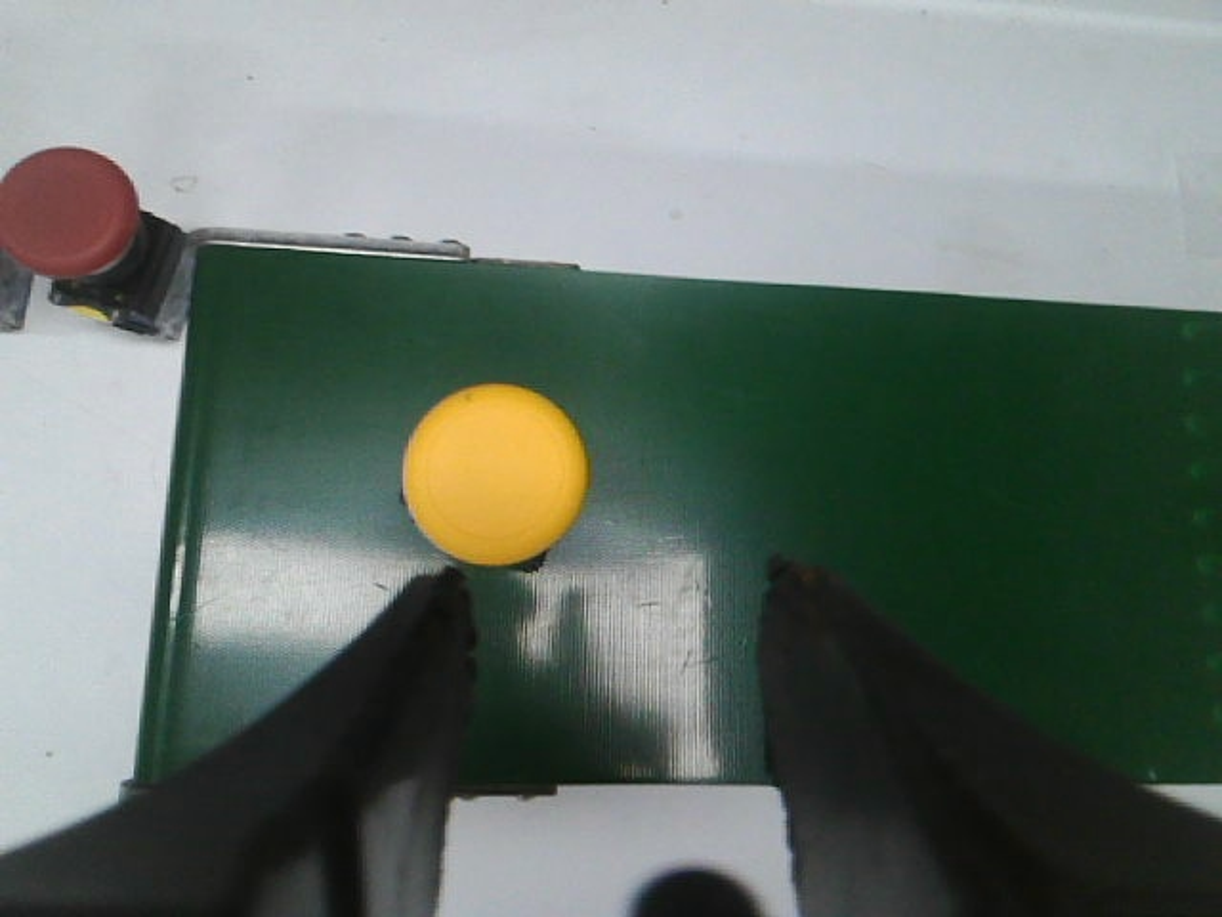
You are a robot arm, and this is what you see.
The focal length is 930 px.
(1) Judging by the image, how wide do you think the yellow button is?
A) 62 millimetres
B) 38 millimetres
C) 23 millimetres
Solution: B)
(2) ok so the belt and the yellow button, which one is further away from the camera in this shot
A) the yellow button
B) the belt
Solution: B)
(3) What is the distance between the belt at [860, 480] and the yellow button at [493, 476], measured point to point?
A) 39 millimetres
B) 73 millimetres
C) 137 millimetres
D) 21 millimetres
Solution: C)
